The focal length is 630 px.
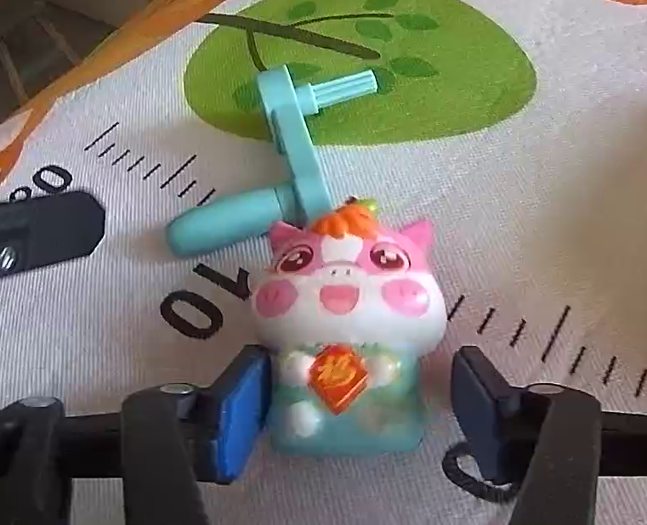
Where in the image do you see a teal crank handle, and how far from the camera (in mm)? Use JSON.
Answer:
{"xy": [303, 166], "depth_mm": 205}

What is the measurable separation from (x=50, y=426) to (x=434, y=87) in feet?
0.70

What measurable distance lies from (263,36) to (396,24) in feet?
0.22

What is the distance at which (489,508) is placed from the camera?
14.8cm

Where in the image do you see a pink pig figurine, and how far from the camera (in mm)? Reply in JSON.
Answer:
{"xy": [345, 306], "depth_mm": 134}

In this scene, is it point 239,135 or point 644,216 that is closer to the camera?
point 644,216

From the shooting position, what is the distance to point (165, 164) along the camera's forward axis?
24.7 centimetres

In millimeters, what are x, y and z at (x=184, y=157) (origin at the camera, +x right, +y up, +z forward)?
(-56, 41, 248)

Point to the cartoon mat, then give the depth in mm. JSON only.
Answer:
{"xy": [605, 163], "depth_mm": 213}

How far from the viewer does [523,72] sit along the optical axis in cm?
25.2

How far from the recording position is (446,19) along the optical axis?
0.28 metres

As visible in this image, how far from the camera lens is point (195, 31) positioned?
315 mm

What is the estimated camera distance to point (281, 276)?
140mm

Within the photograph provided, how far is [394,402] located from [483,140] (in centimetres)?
13.2

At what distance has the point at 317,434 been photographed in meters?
0.13

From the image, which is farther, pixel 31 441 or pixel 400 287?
pixel 400 287

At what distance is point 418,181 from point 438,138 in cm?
2.5

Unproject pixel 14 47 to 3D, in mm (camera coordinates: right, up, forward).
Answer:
(-649, 431, 1150)

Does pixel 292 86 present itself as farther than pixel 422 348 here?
Yes

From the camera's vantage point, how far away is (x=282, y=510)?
15.6cm
